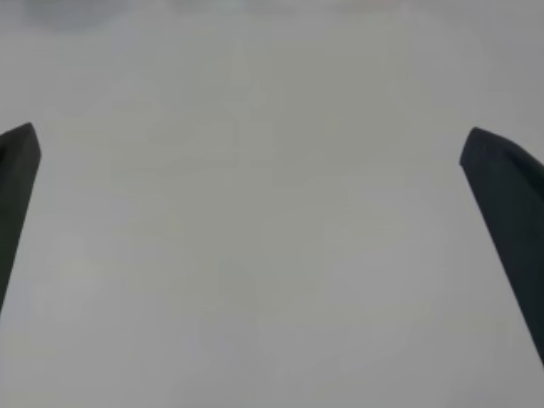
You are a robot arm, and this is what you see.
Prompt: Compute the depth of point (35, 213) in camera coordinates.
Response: 28.4 centimetres.

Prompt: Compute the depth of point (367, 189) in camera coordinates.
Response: 31.8 centimetres.

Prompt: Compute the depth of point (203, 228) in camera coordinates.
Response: 28.9 centimetres.

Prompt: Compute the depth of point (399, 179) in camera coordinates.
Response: 32.5 centimetres.

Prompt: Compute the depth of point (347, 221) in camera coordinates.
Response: 30.0 centimetres.

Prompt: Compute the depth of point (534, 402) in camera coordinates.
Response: 24.4 centimetres.

